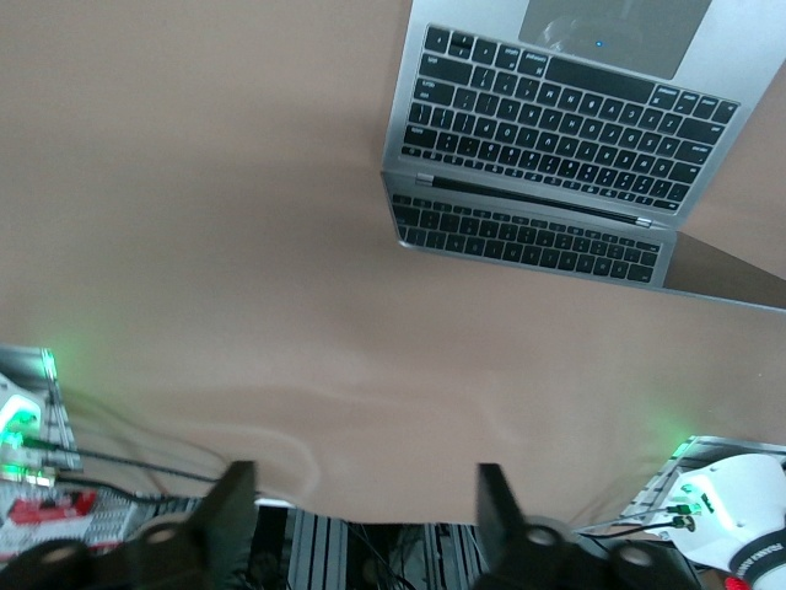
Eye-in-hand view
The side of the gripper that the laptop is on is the right.
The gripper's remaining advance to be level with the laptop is 261 mm.
